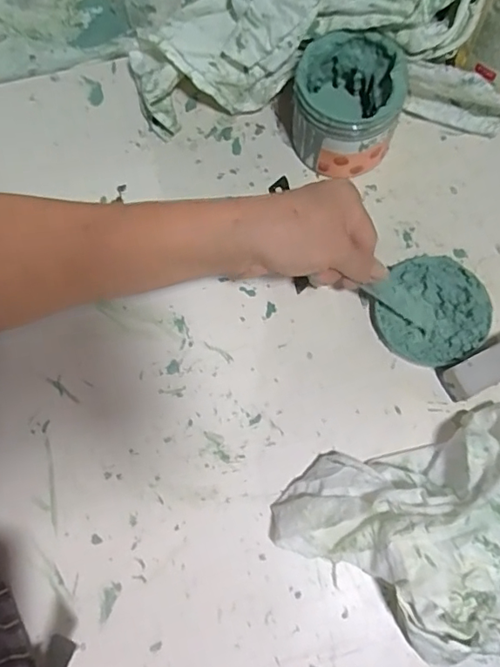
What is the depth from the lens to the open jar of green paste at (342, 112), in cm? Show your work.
Opposite edges: (350, 31), (350, 177)
True span across the view ≈ 11.4 cm
Span in pixels = 177 - 31 = 146 px
Focal length ≈ 530 px
Distance from the camera = focal length × true span / span in pixels = 530 × 11.4 / 146 = 41.4 cm
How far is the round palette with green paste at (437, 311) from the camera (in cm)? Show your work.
Opposite edges: (369, 310), (492, 310)
True span across the view ≈ 9.2 cm
Span in pixels = 492 - 369 = 123 px
Distance from the camera = focal length × true span / span in pixels = 530 × 9.2 / 123 = 39.6 cm
